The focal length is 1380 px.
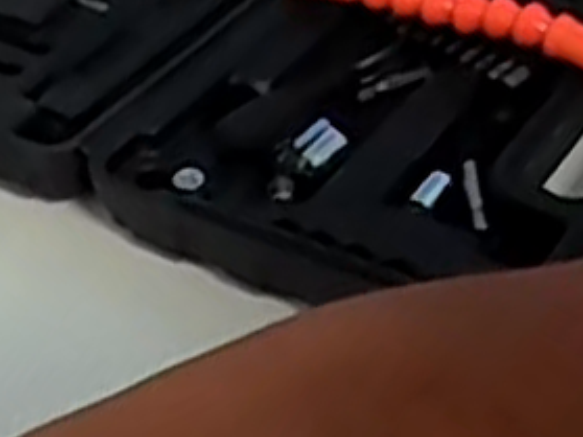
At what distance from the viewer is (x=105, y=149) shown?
47.0 cm

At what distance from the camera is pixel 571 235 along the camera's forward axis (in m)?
0.436

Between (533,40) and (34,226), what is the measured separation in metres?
0.190

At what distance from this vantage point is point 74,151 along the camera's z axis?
0.473m

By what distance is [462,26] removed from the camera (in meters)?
0.511

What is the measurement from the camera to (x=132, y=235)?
47.9 cm

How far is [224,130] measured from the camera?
0.486 metres

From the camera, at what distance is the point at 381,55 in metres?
0.546

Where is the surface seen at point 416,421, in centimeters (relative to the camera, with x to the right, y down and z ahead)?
(2.4, 3.9, 26.5)

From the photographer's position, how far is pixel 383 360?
264 mm

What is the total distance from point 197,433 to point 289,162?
0.244 m

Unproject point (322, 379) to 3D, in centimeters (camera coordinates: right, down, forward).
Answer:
(0.6, 3.0, 25.7)

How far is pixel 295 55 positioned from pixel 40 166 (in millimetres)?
106

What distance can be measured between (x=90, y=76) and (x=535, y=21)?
0.173 metres

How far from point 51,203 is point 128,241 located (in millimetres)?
39

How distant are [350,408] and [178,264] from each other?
221 millimetres

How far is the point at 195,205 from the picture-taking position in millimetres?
446

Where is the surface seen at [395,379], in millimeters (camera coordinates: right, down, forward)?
(20, 31, 264)
